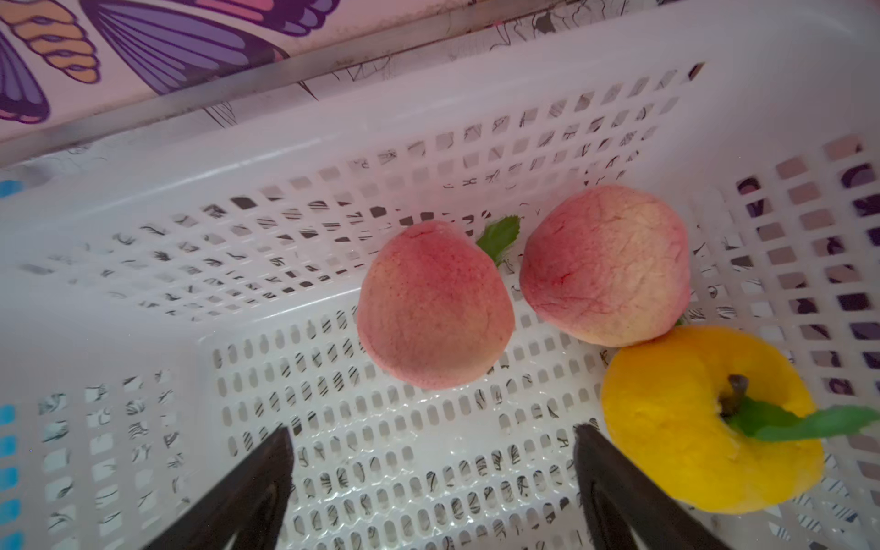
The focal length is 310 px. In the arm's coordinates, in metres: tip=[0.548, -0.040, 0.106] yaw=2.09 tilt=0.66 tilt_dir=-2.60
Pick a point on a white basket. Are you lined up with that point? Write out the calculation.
White basket: pixel (333, 156)
Spot straight below the gripper: (436, 393)
Gap right in the picture ~ -0.033 m
Gap up in the picture ~ 0.085 m
Picture right, in the arm's axes = (cos(yaw), sin(yaw)) = (cos(2.09), sin(2.09)) = (-0.496, 0.868)
Picture up, in the arm's axes = (-sin(yaw), cos(yaw)) = (-0.868, -0.496)
Move = gap right * picture right + gap up * picture up = -0.033 * (-0.496, 0.868) + 0.085 * (-0.868, -0.496) = (-0.057, -0.071) m
Goal = tip + move = (0.548, -0.040) + (-0.057, -0.071) = (0.491, -0.111) m
Length of the move = sqrt((-0.057)**2 + (-0.071)**2) = 0.091 m
Lined up (within 0.02 m)? 0.091 >= 0.02, so no
